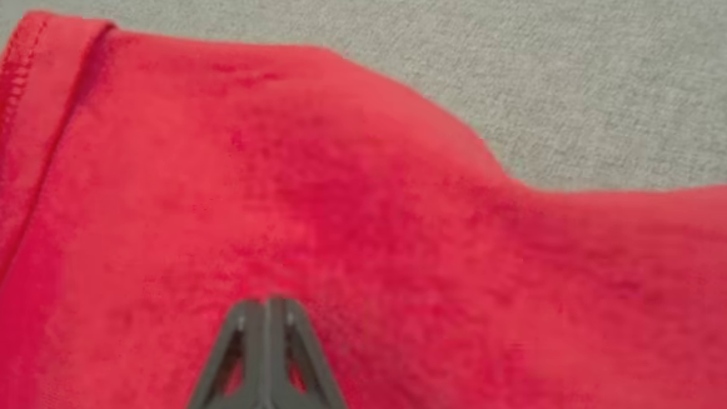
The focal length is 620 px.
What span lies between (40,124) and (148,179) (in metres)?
0.032

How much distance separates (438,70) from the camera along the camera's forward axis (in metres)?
0.226

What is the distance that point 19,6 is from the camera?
1.029 ft

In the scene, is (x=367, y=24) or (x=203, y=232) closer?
(x=203, y=232)

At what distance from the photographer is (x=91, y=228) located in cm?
12.2

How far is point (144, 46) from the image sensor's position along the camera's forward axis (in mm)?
146

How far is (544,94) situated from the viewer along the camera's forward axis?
0.211m

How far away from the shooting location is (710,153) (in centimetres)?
18.6

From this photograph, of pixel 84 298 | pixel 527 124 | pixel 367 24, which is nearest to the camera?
pixel 84 298

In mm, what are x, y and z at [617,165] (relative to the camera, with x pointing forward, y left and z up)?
(185, -68, 10)

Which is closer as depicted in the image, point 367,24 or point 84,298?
point 84,298

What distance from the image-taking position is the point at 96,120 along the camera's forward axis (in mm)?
136

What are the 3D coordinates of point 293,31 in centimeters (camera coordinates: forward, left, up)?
(25.7, 2.8, 6.9)

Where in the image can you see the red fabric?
(567, 318)

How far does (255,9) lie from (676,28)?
156 mm

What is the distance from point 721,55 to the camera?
0.218m

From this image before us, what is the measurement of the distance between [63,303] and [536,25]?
7.51 inches

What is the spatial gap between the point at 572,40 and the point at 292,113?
0.451 feet
